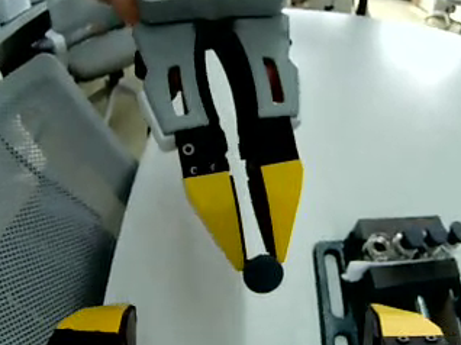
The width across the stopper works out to 1.9 cm.
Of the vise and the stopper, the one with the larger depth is the vise.
